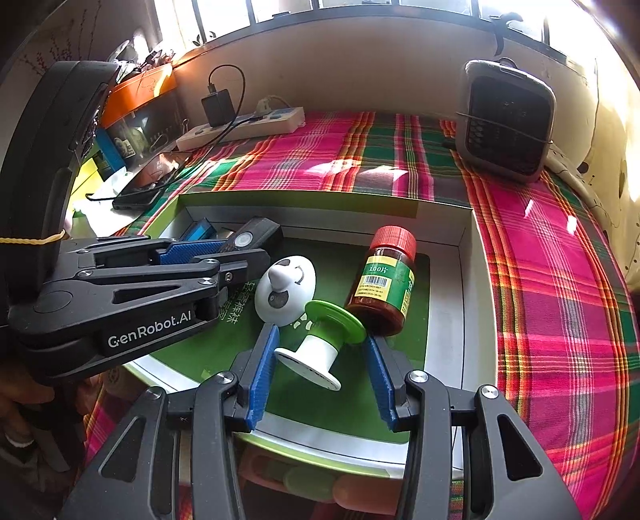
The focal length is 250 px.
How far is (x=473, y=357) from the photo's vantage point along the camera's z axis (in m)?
0.100

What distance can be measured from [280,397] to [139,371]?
0.080 m

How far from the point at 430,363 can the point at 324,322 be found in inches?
2.44

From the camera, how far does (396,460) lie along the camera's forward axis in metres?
0.086

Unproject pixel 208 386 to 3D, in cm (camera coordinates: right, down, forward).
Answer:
(-3.7, 4.0, 7.1)

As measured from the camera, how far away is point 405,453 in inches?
3.42

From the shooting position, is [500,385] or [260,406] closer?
[260,406]

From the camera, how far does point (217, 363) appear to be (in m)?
0.129

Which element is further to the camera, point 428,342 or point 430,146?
point 430,146

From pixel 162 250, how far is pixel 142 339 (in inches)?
3.52

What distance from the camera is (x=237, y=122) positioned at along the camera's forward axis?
36.2cm

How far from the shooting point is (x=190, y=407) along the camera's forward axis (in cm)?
6.5

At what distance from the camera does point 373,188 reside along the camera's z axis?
0.217 m

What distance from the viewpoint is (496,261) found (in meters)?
0.148

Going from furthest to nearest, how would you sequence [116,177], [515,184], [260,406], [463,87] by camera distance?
[116,177] > [515,184] > [463,87] > [260,406]

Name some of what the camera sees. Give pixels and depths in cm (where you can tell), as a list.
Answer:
- red cap (393, 240): 13.1 cm
- green-and-white spool (320, 344): 10.6 cm
- white panda-faced disc (286, 288): 13.0 cm
- green-lined white box (468, 280): 13.1 cm
- black charger (218, 108): 34.9 cm
- grey fan heater (508, 120)

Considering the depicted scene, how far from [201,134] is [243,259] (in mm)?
382

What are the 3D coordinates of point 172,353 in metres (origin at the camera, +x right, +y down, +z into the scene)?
(-0.096, 0.056, 0.135)
